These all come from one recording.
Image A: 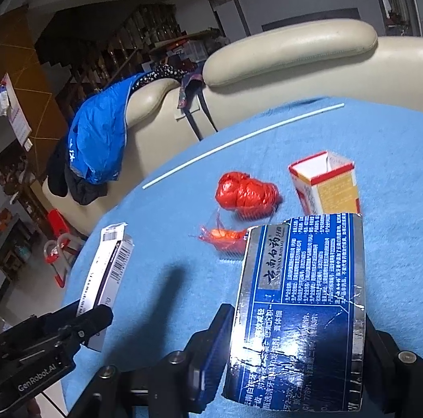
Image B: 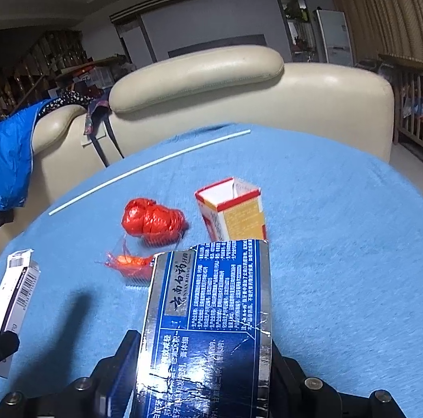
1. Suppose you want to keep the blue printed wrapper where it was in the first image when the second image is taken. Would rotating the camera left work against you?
no
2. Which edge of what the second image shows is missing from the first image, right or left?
right
